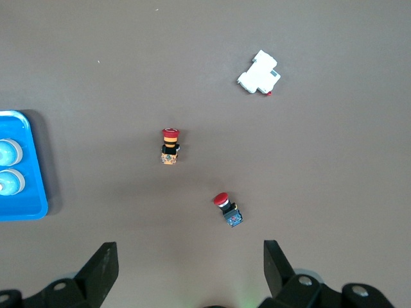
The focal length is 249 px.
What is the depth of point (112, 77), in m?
0.546
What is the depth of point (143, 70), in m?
0.541
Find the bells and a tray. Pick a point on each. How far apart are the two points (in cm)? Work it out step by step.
Bells: pixel (8, 152), depth ~ 55.7 cm
Tray: pixel (36, 186), depth ~ 60.8 cm
Difference across the image ~ 8.9 cm
Depth difference = 60.8 - 55.7 = 5.1 cm
Straight-line distance = sqrt(difference across the image**2 + depth difference**2) = sqrt(8.9**2 + 5.1**2) = 10.3 cm
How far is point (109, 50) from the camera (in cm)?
53.3
